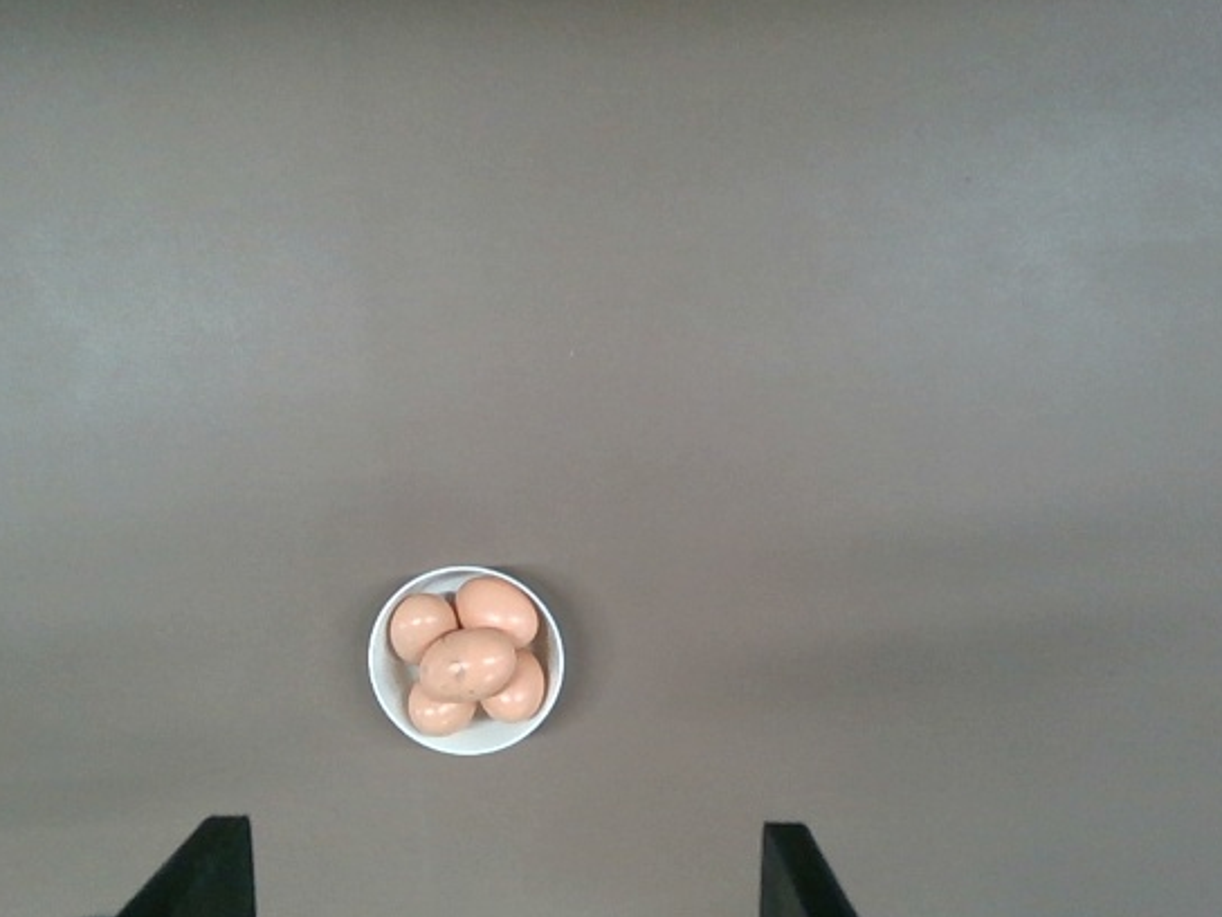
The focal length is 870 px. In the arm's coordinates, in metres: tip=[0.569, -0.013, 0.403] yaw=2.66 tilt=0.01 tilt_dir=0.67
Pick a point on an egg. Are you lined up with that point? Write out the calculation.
Egg: pixel (488, 601)
Spot straight below the gripper: (551, 540)
Offset right in the image ≈ -0.037 m
Offset up in the image ≈ -0.031 m
Image right, in the arm's axes = (cos(yaw), sin(yaw)) = (cos(2.66), sin(2.66)) = (-0.886, 0.463)
Image up, in the arm's axes = (-sin(yaw), cos(yaw)) = (-0.463, -0.886)
Move = offset right * image right + offset up * image up = -0.037 * (-0.886, 0.463) + (-0.031) * (-0.463, -0.886) = (0.047, 0.010) m
Goal = tip + move = (0.569, -0.013) + (0.047, 0.010) = (0.616, -0.003) m
Distance to move = sqrt(0.047^2 + 0.010^2) = 0.048 m
Lined up (within 0.02 m)? 0.048 >= 0.02, so no
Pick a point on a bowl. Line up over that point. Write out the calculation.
Bowl: pixel (394, 677)
Spot straight below the gripper: (551, 540)
Offset right in the image ≈ -0.098 m
Offset up in the image ≈ -0.080 m
Image right, in the arm's axes = (cos(yaw), sin(yaw)) = (cos(2.66), sin(2.66)) = (-0.886, 0.463)
Image up, in the arm's axes = (-sin(yaw), cos(yaw)) = (-0.463, -0.886)
Move = offset right * image right + offset up * image up = -0.098 * (-0.886, 0.463) + (-0.080) * (-0.463, -0.886) = (0.124, 0.026) m
Goal = tip + move = (0.569, -0.013) + (0.124, 0.026) = (0.693, 0.013) m
Distance to move = sqrt(0.124^2 + 0.026^2) = 0.127 m
Already lined up (within 0.02 m)? 0.127 >= 0.02, so no
